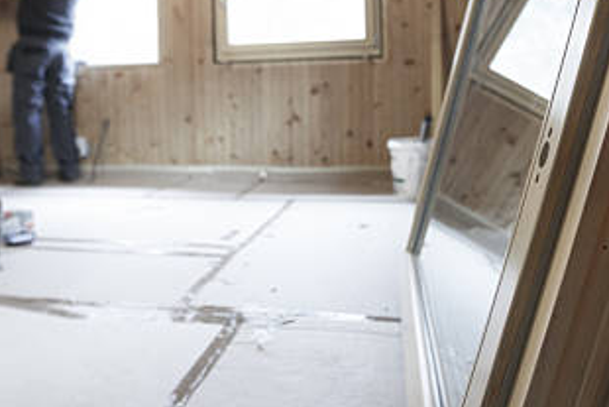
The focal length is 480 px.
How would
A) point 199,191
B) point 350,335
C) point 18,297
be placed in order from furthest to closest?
point 199,191, point 18,297, point 350,335

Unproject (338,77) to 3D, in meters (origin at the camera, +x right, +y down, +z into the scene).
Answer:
(0.26, -0.98, 3.53)

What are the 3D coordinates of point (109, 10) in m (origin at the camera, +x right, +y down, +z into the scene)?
(-1.63, -1.62, 3.77)

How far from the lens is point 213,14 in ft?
11.8

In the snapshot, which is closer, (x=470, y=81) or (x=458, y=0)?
(x=470, y=81)

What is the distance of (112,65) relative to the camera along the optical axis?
12.5 ft

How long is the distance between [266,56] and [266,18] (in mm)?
296

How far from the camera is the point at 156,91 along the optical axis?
379 cm

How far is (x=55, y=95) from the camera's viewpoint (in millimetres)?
3505

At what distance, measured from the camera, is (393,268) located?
1583mm

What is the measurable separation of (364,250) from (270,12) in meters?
2.45

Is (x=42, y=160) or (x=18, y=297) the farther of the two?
(x=42, y=160)

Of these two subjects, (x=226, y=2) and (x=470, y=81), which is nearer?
(x=470, y=81)

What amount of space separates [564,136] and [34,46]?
382 cm

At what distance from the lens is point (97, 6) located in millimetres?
3774

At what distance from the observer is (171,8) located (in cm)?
363

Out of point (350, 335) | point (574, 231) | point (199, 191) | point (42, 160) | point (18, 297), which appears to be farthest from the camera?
point (42, 160)

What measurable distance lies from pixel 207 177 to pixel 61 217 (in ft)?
4.34

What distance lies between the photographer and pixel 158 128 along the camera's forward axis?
384 centimetres

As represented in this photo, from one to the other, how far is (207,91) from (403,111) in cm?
155

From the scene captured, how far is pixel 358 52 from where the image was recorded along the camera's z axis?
11.4ft

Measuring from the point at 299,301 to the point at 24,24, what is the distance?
3.22 m

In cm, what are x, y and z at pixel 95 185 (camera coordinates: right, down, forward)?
(-150, -15, 343)
